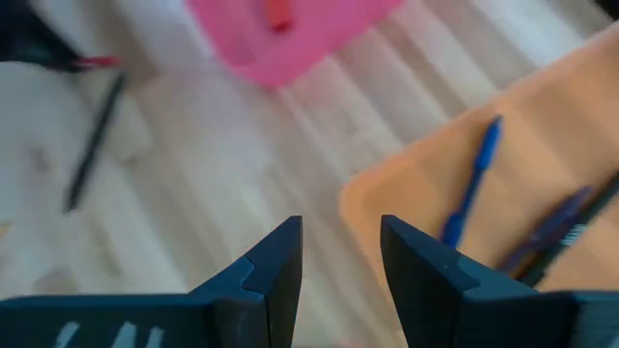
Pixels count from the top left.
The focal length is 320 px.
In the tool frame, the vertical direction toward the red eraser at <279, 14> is up.
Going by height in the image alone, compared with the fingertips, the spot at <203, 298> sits lower.
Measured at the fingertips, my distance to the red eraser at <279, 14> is 23.7 centimetres.
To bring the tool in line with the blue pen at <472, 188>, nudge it right.
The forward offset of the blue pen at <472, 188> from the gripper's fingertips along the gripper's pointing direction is 12.8 centimetres.
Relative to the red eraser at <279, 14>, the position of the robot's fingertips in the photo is lower.
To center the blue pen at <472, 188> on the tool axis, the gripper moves 11.0 centimetres right and 4.0 centimetres down.
